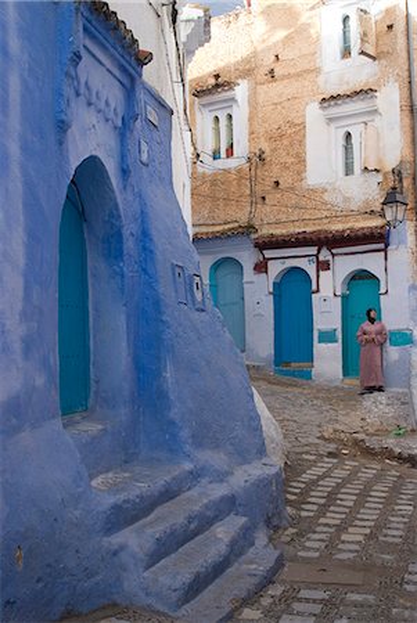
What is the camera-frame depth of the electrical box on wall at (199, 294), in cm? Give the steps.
Edge pixels: (197, 274), (200, 310)
Physical span parallel to the image plane ≈ 30.7 cm
Span in the image = √((200 − 197)² + (310 − 274)²) = 36 px
Focal length ≈ 750 px
Distance = focal length × physical span / span in the image = 750 × 30.7 / 36 = 639.6 cm
